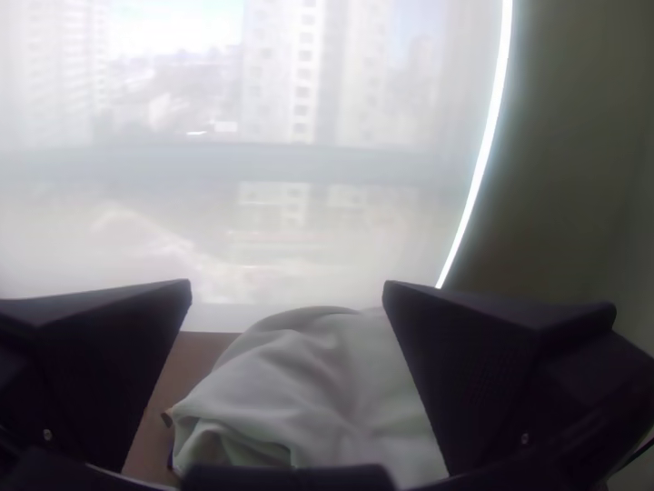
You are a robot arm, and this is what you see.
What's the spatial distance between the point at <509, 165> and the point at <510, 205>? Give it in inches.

3.1 in

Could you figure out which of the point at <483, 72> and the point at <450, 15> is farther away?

the point at <483, 72>

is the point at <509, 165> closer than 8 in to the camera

no

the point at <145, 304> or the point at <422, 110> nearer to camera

the point at <145, 304>

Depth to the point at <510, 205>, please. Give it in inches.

21.4 in

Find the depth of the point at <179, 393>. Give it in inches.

13.3 in

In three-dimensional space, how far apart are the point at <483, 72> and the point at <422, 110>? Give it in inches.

6.3 in

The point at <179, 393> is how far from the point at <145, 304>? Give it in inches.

13.7 in

